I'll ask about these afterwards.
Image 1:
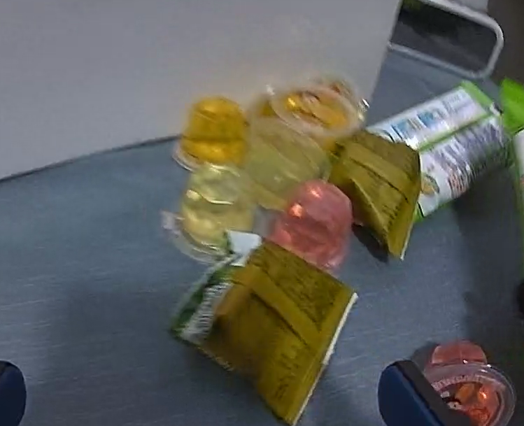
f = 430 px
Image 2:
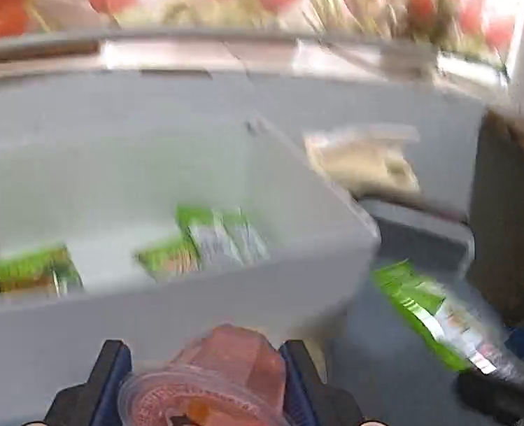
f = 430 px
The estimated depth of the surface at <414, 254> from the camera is 43.6 cm.
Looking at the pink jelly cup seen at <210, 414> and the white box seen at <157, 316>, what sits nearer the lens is the pink jelly cup.
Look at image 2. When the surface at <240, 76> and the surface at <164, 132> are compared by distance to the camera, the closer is the surface at <164, 132>.
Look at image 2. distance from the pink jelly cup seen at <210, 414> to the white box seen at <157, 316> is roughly 15.1 cm
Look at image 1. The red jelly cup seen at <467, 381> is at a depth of 14.3 cm.
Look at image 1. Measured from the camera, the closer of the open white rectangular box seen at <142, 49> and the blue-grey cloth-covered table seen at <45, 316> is the blue-grey cloth-covered table.
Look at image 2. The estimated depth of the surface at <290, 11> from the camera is 53.8 cm.
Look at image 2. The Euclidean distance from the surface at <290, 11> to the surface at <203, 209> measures 30.0 cm.
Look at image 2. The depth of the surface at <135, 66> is 51.8 cm.
